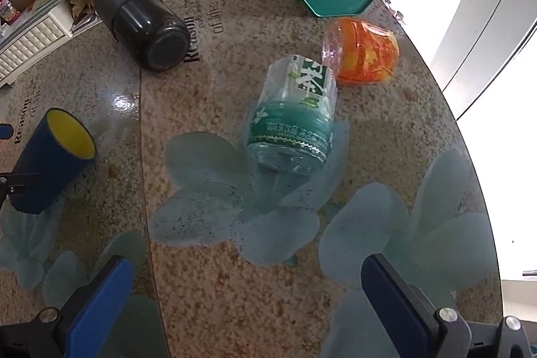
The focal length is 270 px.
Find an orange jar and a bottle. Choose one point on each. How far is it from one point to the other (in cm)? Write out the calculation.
Orange jar: pixel (361, 51), depth ≈ 19.4 cm
Bottle: pixel (291, 123), depth ≈ 17.9 cm
Difference across the image ≈ 9.3 cm
Depth difference = 19.4 - 17.9 = 1.5 cm
Straight-line distance = √(difference across the image² + depth difference²) = √(9.3² + 1.5²) = 9.4 cm
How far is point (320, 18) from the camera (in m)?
0.281
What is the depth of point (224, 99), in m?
0.268
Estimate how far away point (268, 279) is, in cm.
21.4
